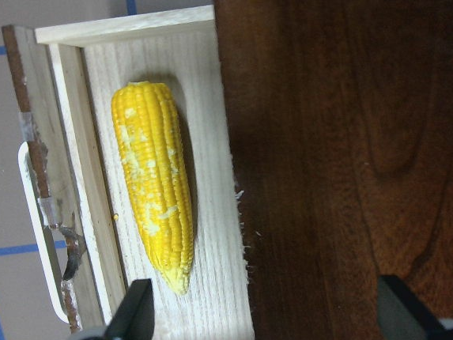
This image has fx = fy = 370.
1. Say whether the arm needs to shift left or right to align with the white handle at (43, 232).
left
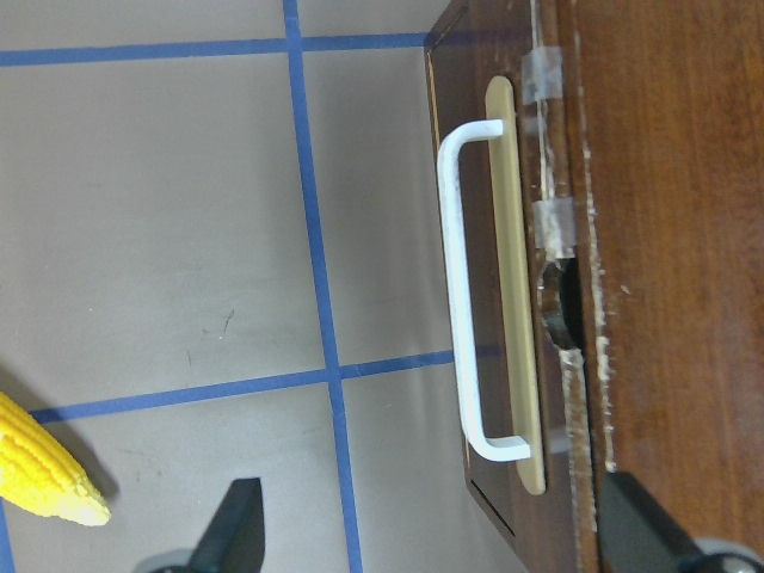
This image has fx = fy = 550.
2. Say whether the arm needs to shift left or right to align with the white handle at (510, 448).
right
